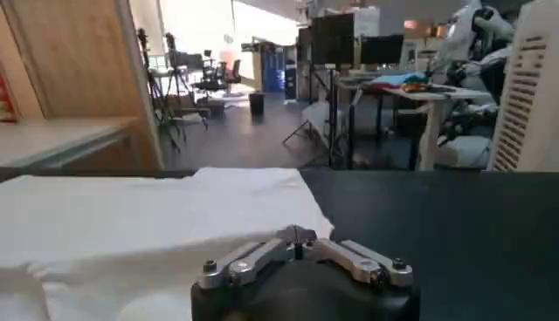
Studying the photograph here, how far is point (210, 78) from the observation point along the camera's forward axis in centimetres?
621.2

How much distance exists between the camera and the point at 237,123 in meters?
4.669

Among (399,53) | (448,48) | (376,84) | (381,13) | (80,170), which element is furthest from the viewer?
(381,13)

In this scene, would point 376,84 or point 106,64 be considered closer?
point 106,64

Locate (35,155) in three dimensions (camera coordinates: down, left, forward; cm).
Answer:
(-2.3, 65.5, 74.7)

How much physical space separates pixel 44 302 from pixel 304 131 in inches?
148.12

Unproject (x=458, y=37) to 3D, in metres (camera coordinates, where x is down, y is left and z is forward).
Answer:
(-1.072, -1.490, 2.371)

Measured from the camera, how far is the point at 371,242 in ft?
1.134

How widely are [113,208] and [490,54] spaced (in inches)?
108.62

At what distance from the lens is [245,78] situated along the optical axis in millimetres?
6765

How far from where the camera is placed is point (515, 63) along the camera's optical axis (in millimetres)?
1092

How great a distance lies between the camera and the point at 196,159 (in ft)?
10.275

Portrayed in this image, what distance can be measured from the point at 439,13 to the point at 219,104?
550.8 centimetres

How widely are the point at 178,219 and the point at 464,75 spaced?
2.575 m

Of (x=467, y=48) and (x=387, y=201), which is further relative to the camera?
(x=467, y=48)

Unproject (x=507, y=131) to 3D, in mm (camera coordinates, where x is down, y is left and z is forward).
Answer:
(-130, -896, 1111)

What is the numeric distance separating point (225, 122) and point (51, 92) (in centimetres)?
345.8

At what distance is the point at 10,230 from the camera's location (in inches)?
14.64

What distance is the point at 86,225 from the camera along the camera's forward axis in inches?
14.77

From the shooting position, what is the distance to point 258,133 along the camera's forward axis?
3.972 meters

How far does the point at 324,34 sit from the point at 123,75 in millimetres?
1402

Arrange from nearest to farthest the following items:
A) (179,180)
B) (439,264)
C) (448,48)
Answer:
(439,264) < (179,180) < (448,48)

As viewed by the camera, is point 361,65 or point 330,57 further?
point 361,65
